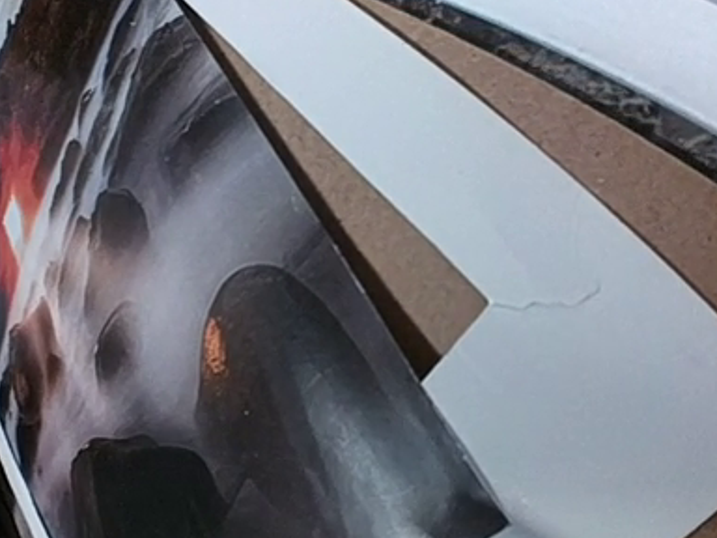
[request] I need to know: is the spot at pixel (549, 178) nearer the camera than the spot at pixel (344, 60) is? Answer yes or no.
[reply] Yes.
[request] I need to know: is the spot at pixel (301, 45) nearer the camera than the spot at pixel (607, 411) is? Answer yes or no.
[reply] No.
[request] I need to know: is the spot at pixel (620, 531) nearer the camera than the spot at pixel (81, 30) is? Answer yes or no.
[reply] Yes.
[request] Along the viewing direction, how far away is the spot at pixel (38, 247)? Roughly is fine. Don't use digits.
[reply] Twenty-five centimetres.
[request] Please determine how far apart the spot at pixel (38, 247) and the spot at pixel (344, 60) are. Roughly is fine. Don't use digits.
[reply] Eighteen centimetres.
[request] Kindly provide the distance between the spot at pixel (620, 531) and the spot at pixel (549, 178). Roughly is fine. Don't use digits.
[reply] Six centimetres.
